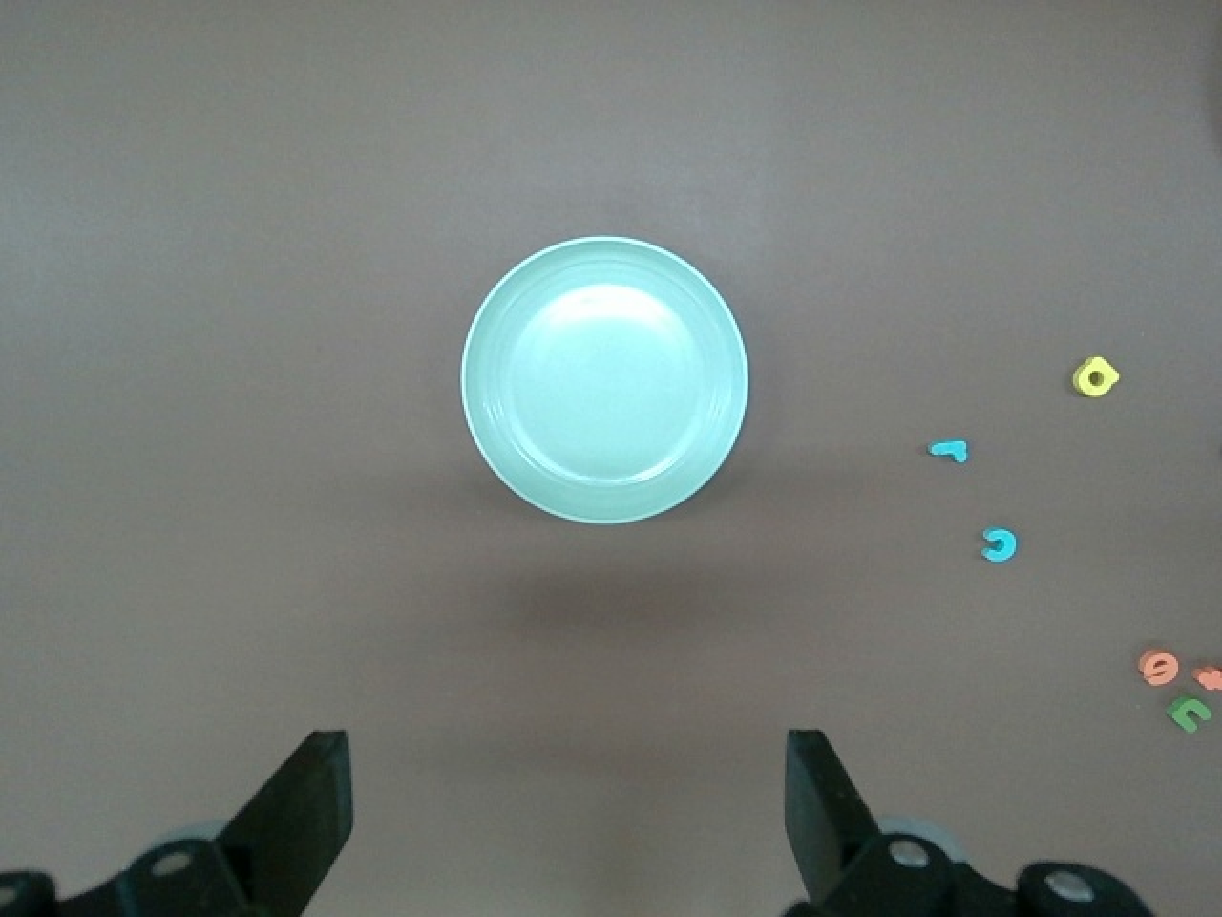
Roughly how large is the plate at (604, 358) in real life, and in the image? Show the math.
True size ≈ 19.7 cm
Opposite edges: (605, 237), (605, 522)
Apparent size = 522 − 237 = 285 px
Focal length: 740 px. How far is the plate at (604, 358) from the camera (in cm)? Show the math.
Depth = focal length × true size ÷ apparent size = 740 × 19.7 ÷ 285 = 51.2 cm
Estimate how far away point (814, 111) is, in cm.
49.9
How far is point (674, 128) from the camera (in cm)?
50.3
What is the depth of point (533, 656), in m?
0.57
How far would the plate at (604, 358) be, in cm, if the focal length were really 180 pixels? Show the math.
Depth = focal length × true size ÷ apparent size = 180 × 19.7 ÷ 285 = 12.4 cm
